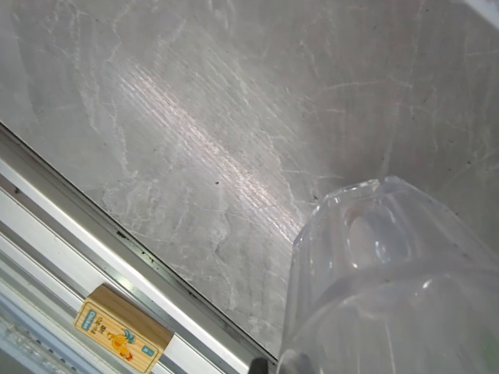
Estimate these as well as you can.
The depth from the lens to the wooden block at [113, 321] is 0.214m.
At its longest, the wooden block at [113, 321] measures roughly 0.058m.
